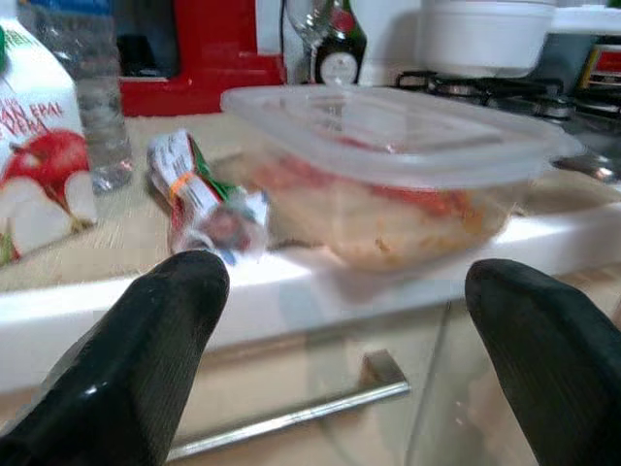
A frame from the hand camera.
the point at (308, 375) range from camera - 24.0 cm
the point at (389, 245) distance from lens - 17.9 cm
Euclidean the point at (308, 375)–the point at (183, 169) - 14.1 cm
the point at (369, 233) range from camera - 17.6 cm
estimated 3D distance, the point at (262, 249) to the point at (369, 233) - 5.1 cm
